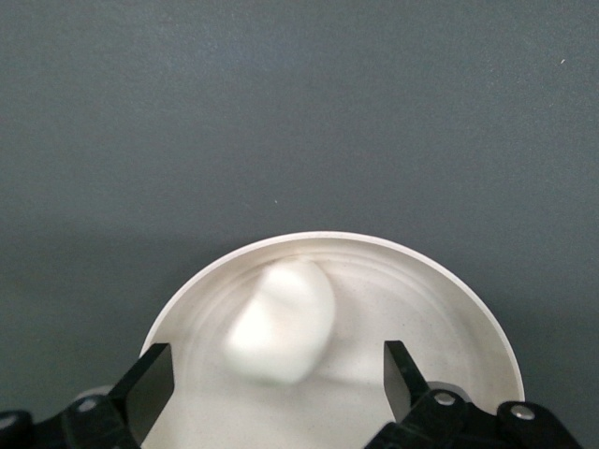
**How far back from the lens is the off-white bun seen at [281, 323]?**
It's 7 inches away.

**So how far away from us is the spot at pixel [37, 176] in this picture?**
It's roughly 8 inches from the lens.

**Depth reading at the spot at pixel [347, 369]?**
Estimated at 8 inches.

**How much is the distance from the off-white bun seen at [281, 323] to the spot at pixel [558, 422]?**
roughly 5 inches

